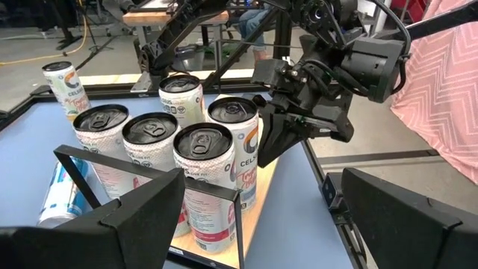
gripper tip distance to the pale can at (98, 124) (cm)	20.7
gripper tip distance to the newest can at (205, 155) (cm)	10.5
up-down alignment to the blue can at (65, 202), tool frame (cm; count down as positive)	15.5
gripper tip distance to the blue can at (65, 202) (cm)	37.1
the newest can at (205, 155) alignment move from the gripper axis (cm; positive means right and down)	[-4.1, 3.0]
